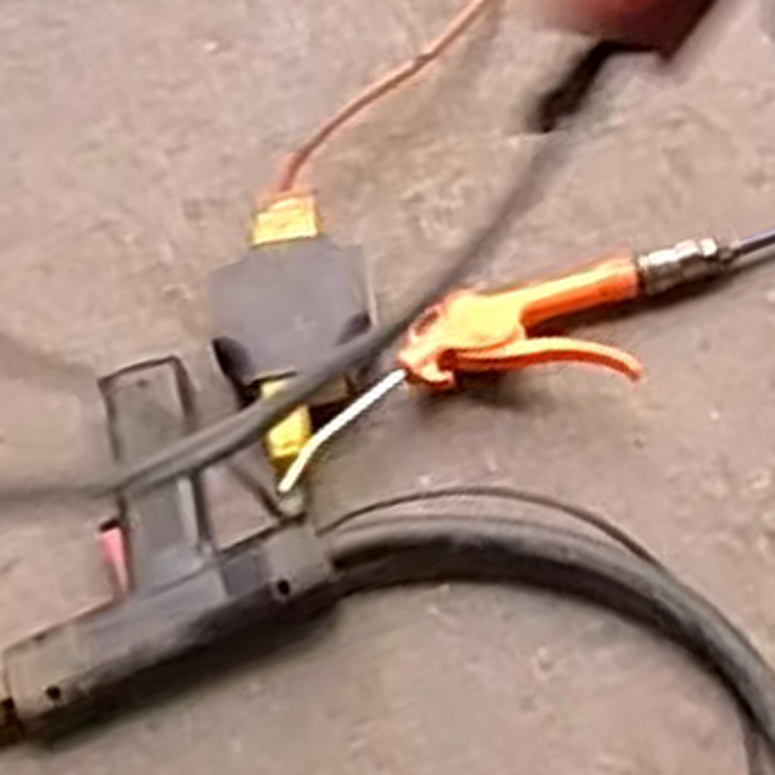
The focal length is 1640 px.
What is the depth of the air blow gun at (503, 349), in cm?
89.5
